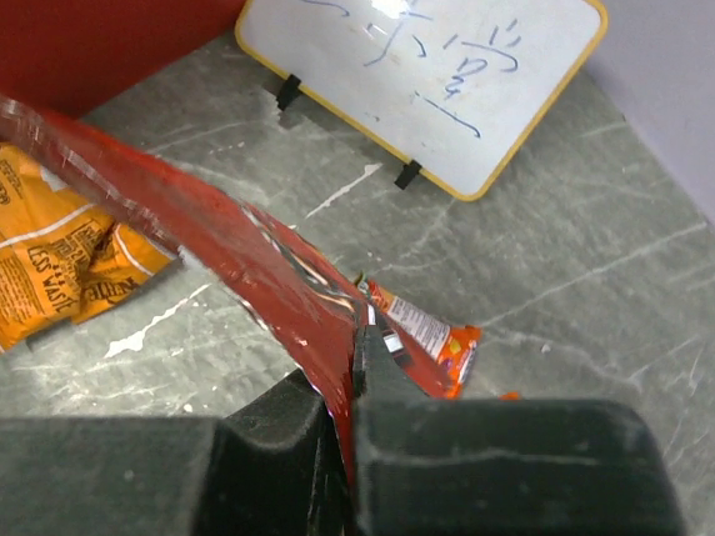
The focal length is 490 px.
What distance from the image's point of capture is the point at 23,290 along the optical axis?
16.86 inches

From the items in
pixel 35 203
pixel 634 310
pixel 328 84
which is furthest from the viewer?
pixel 634 310

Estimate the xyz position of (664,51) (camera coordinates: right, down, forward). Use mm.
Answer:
(316, -223, 490)

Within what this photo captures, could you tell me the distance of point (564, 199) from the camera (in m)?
0.540

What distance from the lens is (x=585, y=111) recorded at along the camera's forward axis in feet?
1.843

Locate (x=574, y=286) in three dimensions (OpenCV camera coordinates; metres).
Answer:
(0.236, 0.020, 0.523)

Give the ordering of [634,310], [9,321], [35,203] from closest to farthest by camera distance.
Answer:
[35,203] < [9,321] < [634,310]

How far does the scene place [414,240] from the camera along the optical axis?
51.3 cm

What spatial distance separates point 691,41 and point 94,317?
628 millimetres

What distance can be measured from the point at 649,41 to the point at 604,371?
34.9 cm

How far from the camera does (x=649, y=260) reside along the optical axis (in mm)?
538

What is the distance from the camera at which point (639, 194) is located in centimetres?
55.1

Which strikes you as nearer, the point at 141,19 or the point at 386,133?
the point at 141,19

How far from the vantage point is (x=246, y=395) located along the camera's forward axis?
0.469m

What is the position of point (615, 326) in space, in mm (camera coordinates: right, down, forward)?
(281, 64, 521)

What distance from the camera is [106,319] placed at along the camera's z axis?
0.467m

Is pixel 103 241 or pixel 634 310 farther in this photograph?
pixel 634 310

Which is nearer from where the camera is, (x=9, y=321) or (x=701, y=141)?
(x=9, y=321)

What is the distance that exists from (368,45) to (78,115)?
0.291 m

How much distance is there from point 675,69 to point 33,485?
2.023 feet

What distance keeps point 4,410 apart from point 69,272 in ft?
0.475

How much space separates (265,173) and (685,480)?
1.650 ft

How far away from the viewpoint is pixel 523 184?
0.538 m
